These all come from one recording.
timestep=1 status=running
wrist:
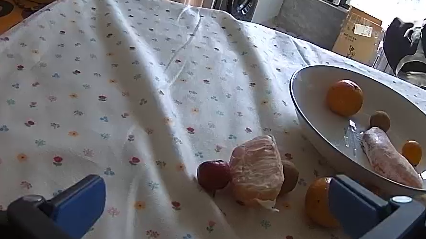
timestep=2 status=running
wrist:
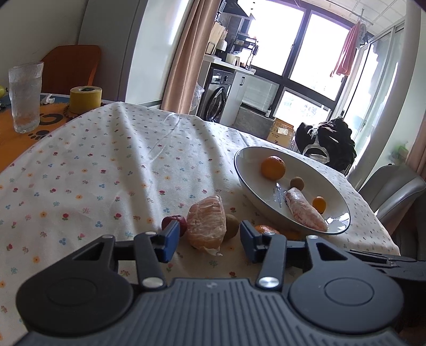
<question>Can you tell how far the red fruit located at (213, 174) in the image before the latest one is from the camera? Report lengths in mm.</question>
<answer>239 mm</answer>
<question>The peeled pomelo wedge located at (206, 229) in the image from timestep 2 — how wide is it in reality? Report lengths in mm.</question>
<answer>37 mm</answer>
